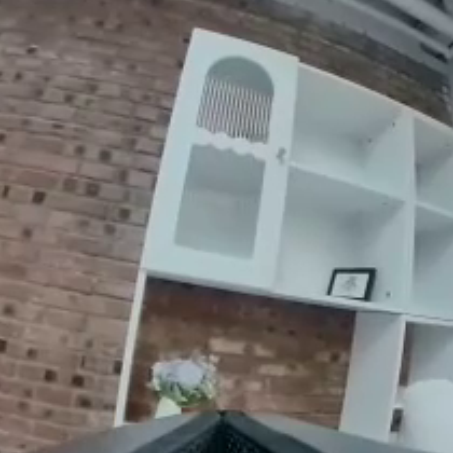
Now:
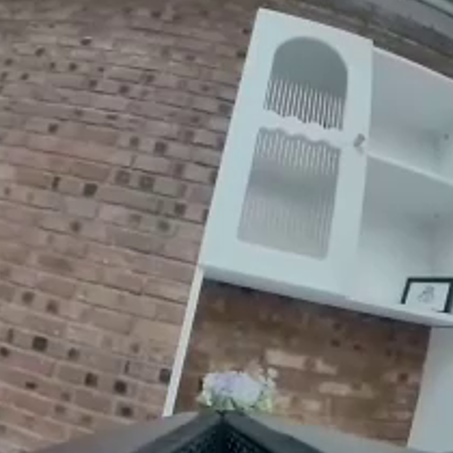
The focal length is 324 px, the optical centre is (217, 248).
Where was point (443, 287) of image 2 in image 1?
[363, 277]
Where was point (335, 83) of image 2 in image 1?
[262, 99]
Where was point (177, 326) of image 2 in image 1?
[126, 321]
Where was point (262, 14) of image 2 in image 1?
[196, 32]
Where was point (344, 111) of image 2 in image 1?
[269, 125]
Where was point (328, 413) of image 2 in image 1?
[268, 392]
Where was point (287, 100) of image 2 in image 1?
[218, 116]
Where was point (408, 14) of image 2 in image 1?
[342, 21]
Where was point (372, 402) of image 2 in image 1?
[307, 380]
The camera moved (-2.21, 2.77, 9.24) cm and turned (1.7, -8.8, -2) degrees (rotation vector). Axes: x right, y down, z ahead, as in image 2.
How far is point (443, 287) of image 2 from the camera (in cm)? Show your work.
Same point in image 1: (363, 277)
Lens distortion: too large to triangulate
Depth by eye: about 74.7 cm
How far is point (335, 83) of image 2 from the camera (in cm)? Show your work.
Same point in image 1: (262, 99)
Lens distortion: too large to triangulate
Depth by eye: about 66.5 cm
